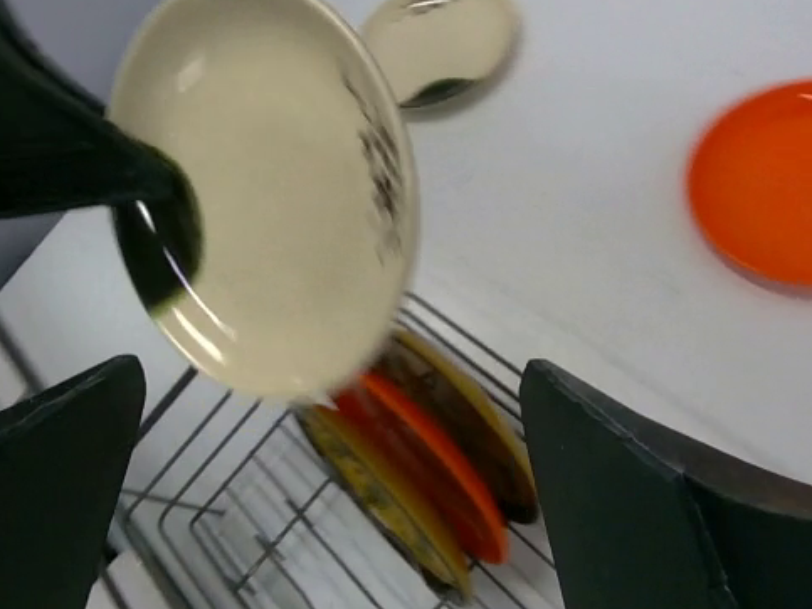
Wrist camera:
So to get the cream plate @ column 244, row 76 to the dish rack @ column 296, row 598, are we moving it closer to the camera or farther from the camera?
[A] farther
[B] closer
A

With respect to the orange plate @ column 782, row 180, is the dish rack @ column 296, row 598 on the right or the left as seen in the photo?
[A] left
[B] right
A

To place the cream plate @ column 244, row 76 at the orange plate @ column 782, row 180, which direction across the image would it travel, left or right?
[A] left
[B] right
B

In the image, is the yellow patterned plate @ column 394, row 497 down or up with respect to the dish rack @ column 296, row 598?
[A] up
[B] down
A

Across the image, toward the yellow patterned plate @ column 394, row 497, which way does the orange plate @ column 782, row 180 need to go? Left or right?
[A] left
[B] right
A

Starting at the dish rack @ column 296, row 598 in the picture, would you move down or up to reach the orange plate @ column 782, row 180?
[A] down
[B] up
B

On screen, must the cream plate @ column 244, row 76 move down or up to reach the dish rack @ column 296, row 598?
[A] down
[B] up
A

